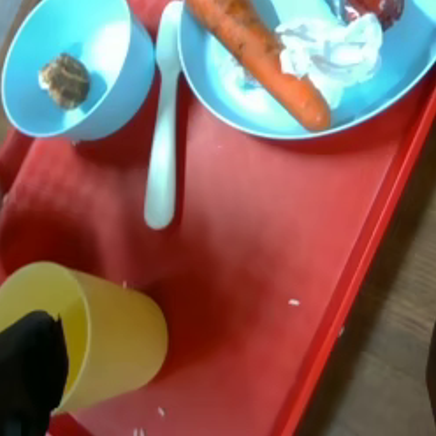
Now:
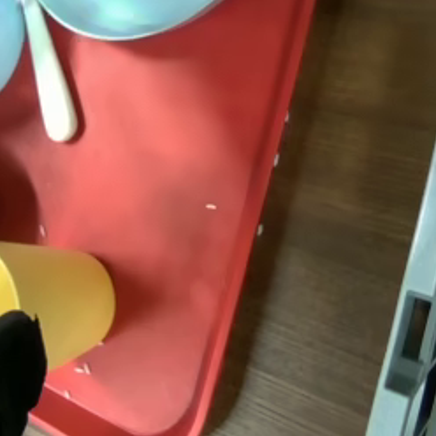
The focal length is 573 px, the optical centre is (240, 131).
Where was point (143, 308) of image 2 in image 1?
[211, 383]
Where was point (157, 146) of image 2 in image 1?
[252, 228]
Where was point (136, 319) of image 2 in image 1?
[203, 392]
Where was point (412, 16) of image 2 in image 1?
out of view
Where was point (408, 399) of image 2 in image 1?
out of view
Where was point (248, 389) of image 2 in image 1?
out of view
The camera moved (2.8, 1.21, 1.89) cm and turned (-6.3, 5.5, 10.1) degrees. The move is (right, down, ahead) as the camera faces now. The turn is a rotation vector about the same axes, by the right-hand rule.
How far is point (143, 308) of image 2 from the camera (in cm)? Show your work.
Same point in image 1: (211, 383)
Lens distortion: small
With the camera's turn undone = (211, 383) rotated by (6.3, -5.5, -10.1) degrees = (196, 318)
Disparity in x = 196 − 143 = 53 px
Pixels from centre = 196 − 240 = -44 px
Depth = (focal length × move right − pixels from centre × move ahead) ÷ disparity = (573 × 2.8 − (-44) × 1.89) ÷ 53 = (1604.4 − (-83.16)) ÷ 53 = 1687.56 ÷ 53 = 31.8 cm
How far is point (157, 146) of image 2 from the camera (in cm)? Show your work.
Same point in image 1: (252, 228)
Lens distortion: small
With the camera's turn undone = (252, 228) rotated by (6.3, -5.5, -10.1) degrees = (208, 166)
Disparity in x = 208 − 157 = 51 px
Pixels from centre = 208 − 240 = -32 px
Depth = (focal length × move right − pixels from centre × move ahead) ÷ disparity = (573 × 2.8 − (-32) × 1.89) ÷ 51 = (1604.4 − (-60.48)) ÷ 51 = 1664.88 ÷ 51 = 32.6 cm
